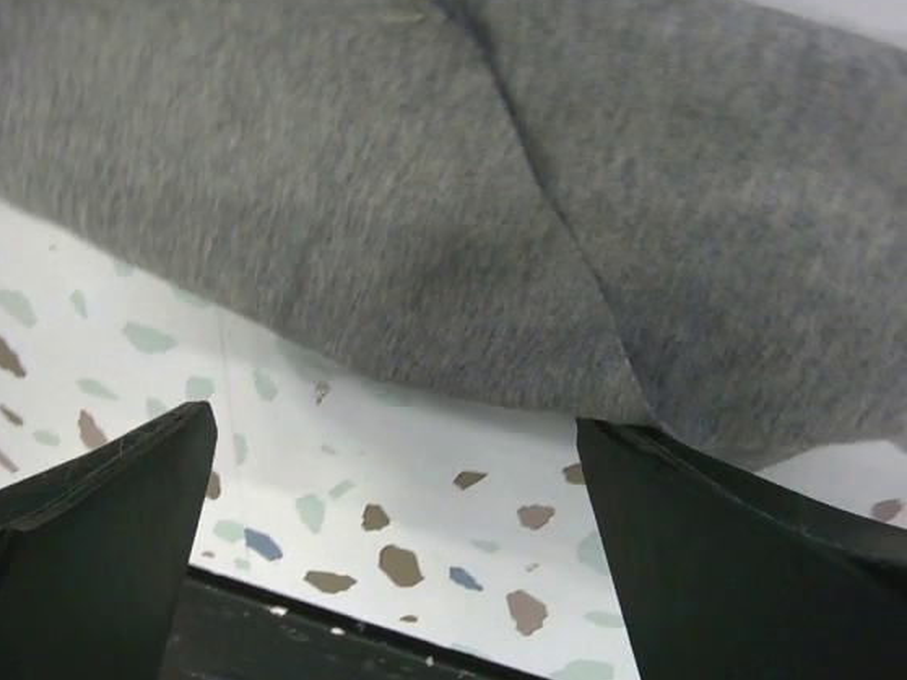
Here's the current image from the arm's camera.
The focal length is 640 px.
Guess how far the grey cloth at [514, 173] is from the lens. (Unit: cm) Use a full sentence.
From the lens, the grey cloth at [514, 173] is about 12.1 centimeters away.

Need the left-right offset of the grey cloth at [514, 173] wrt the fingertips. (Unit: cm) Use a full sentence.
I need to move sideways to line up with the grey cloth at [514, 173], and the move is 2.3 centimeters right.

